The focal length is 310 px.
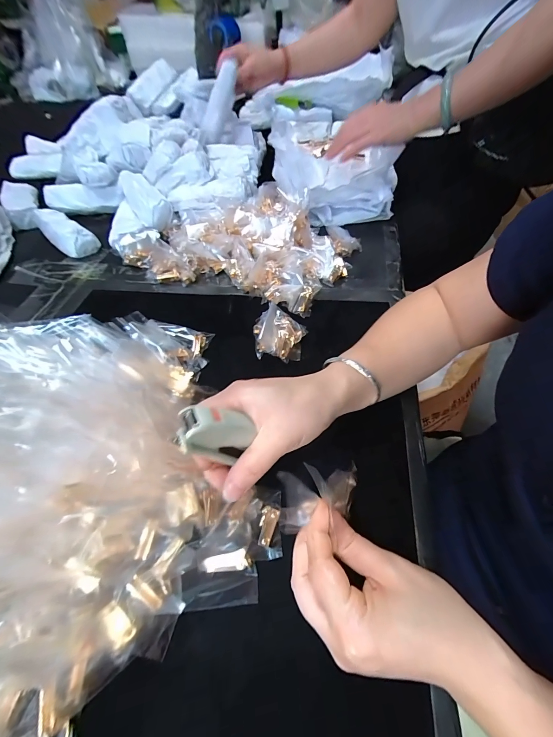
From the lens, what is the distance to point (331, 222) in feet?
1.885

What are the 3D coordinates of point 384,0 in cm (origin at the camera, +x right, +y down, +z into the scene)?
(22.8, -73.7, 64.6)

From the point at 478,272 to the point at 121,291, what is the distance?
1.536ft

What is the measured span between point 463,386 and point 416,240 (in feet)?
1.093

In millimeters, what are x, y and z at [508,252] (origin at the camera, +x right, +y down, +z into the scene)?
(194, -94, 243)

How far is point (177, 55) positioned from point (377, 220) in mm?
1162

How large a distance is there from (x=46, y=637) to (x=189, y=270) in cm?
42.5

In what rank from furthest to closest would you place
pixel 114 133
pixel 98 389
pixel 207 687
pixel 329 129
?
pixel 329 129
pixel 114 133
pixel 98 389
pixel 207 687

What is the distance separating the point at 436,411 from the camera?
59.4cm

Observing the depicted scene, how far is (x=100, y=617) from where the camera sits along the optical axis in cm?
22.7

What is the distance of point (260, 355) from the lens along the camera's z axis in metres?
0.394

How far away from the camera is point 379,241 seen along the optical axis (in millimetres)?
547

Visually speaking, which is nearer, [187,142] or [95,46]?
[187,142]

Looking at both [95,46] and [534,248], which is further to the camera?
[95,46]

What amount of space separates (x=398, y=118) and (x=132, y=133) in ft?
1.607

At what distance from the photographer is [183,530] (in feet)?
0.852

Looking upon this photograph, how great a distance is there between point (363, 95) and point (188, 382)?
0.909m

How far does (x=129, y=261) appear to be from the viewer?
0.527 meters

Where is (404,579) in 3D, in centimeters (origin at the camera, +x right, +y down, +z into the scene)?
(8.1, 13.0, 17.6)

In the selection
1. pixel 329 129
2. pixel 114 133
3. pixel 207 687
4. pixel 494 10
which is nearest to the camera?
pixel 207 687

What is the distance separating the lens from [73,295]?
1.598 ft

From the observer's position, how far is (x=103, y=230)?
59.9cm

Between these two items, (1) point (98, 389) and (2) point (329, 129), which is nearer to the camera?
(1) point (98, 389)
